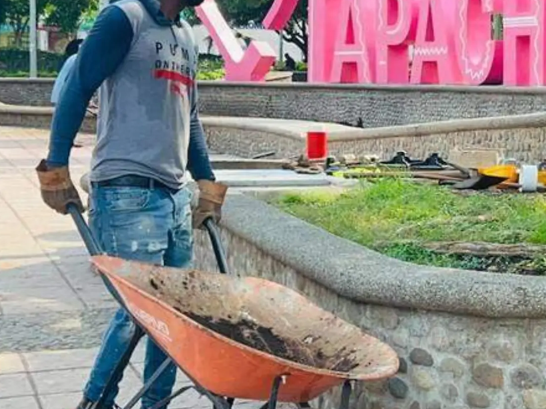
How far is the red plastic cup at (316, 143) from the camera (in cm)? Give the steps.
Opposite edges: (316, 130), (316, 160)
Real size ~ 25.6 cm
Size in pixels = 160 - 130 = 30 px
Focal length ~ 1210 px
Depth = focal length * real size / size in pixels = 1210 * 25.6 / 30 = 1032.5 cm
